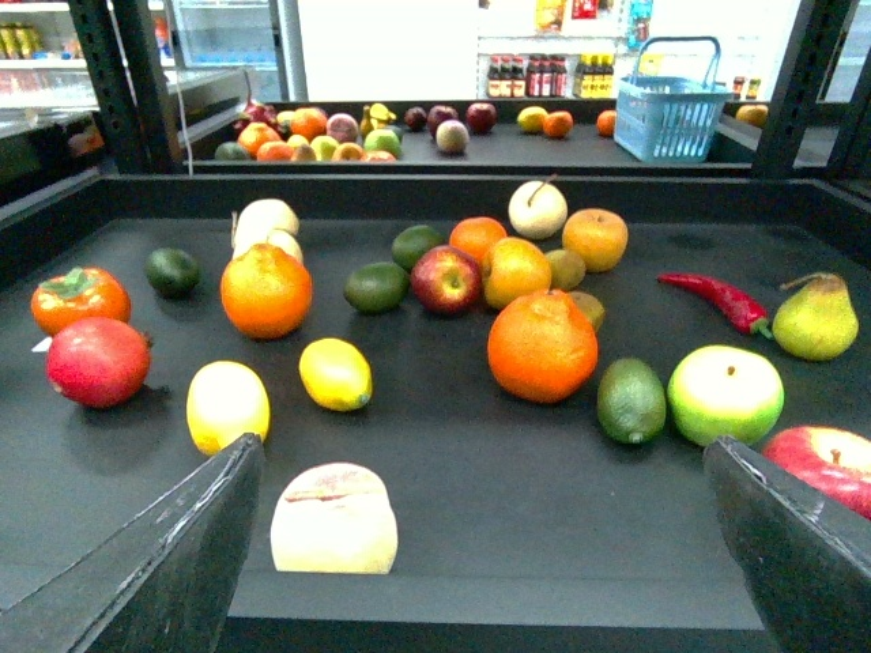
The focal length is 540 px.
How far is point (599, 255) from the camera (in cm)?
74.7
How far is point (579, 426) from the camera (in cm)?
48.7
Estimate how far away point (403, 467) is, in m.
0.45
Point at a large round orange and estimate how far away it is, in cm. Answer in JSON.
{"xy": [266, 291], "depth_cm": 58.5}
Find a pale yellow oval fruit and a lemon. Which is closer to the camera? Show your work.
Pale yellow oval fruit: pixel (227, 406), depth: about 44.0 cm
Lemon: pixel (336, 372), depth: about 49.1 cm
Compare the depths: 44.0 < 49.1
Closer: pale yellow oval fruit
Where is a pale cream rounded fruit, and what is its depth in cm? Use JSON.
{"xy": [334, 517], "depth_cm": 33.4}
